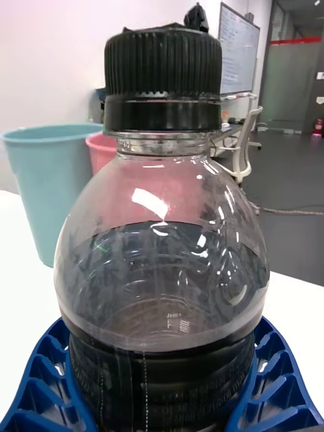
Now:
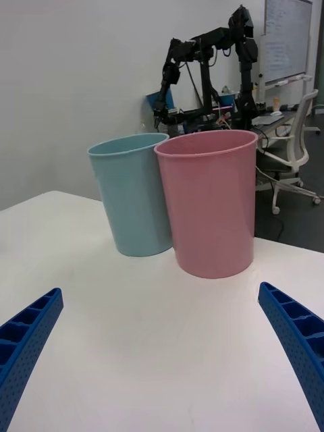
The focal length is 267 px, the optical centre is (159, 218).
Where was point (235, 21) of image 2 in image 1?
[190, 19]
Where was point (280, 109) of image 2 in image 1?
[228, 121]
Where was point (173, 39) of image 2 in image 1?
[126, 28]
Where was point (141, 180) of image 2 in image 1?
[69, 177]
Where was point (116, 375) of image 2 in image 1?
out of view
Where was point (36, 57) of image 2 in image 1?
out of view
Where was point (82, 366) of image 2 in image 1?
out of view
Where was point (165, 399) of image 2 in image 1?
out of view
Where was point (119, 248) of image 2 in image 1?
[41, 256]
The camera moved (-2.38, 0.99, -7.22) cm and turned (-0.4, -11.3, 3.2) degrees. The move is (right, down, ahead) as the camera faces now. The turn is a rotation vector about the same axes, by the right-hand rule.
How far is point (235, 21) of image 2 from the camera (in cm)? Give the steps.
Same point in image 1: (190, 19)
Lens distortion: too large to triangulate
Depth ≈ 78.1 cm
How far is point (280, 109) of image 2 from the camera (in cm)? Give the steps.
Same point in image 1: (228, 121)
Lens distortion: small
Corrected for the turn = (228, 121) rotated by (0.4, 11.3, -3.2) degrees = (282, 106)
Disparity in y = 106 − 109 = -3 px, too small to triangulate
Depth ≈ 266.1 cm
